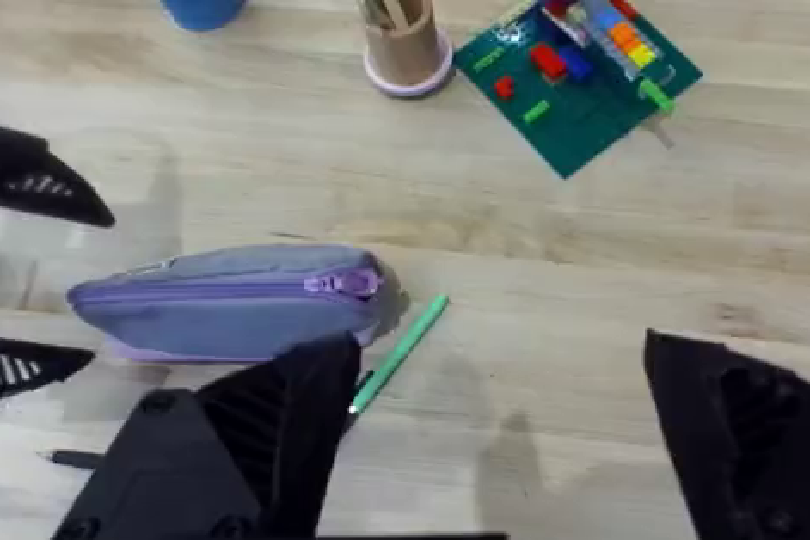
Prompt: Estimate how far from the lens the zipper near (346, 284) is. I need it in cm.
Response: about 42.5 centimetres

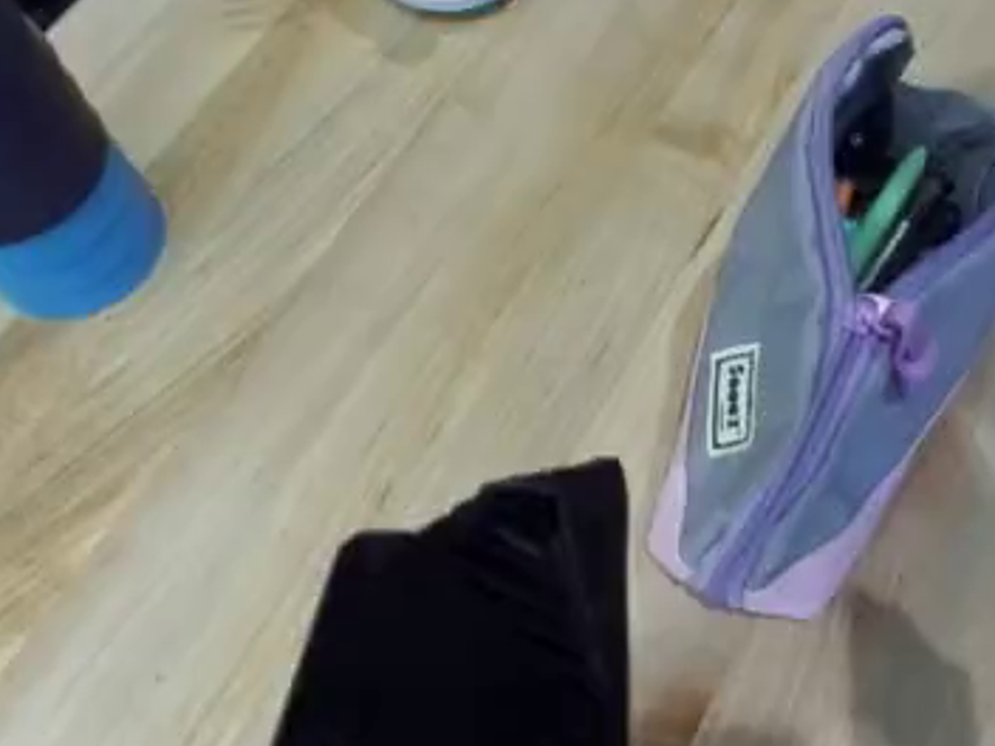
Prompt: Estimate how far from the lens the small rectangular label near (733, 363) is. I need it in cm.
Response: about 36.4 centimetres

